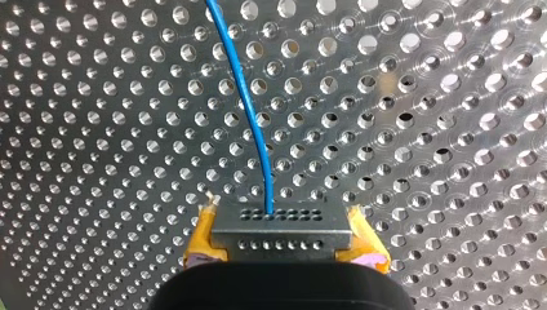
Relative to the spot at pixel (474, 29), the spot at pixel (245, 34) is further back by 3.0 centimeters.
